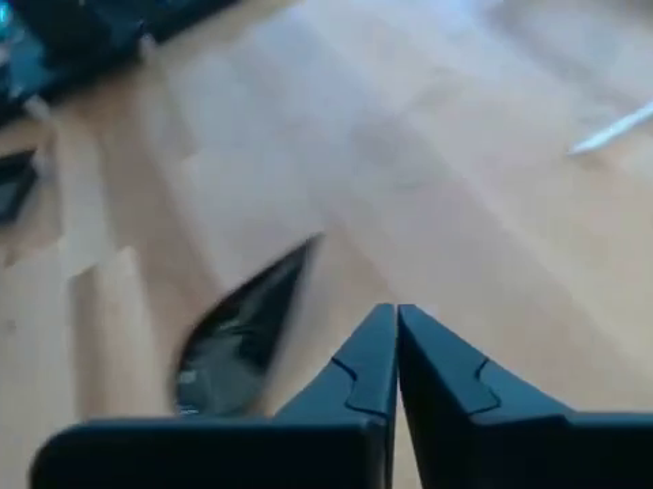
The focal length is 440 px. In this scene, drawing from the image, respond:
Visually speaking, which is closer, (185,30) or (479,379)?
(479,379)

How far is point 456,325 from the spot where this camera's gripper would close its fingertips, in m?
0.087

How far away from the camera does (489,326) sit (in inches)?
7.08

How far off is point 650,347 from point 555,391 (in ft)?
0.131

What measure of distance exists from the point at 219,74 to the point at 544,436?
0.363 meters

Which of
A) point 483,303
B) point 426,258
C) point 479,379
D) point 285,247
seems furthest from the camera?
point 285,247

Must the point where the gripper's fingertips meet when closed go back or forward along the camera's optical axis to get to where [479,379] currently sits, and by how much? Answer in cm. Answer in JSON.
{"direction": "back", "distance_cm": 4.2}

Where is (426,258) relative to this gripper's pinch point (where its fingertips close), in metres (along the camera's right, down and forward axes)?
(0.029, -0.012, 0.098)

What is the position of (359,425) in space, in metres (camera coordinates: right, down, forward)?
(0.003, 0.014, 0.035)

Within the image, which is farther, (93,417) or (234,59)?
(234,59)

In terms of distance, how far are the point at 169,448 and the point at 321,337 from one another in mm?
170

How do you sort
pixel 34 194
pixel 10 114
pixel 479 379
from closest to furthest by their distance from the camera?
1. pixel 479 379
2. pixel 34 194
3. pixel 10 114

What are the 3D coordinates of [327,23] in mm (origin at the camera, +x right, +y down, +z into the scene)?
(1, -173, 344)

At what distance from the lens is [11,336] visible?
265 millimetres

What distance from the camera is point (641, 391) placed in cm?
14.9

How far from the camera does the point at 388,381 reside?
0.067 metres

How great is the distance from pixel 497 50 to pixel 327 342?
21.0 cm

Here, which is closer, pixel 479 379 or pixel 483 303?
pixel 479 379

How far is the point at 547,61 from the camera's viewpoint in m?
0.250

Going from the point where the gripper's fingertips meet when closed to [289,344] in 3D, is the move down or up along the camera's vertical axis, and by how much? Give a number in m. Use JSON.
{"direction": "down", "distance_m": 0.028}

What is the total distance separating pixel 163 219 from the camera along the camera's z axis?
10.96 inches

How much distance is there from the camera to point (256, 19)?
38.1 centimetres

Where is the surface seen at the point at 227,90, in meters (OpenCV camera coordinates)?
(-0.073, -0.115, 0.334)

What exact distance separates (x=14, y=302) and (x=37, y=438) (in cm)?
9.7

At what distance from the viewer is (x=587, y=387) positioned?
156mm

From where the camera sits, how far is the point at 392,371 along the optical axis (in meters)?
0.070

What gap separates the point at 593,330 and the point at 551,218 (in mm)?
56
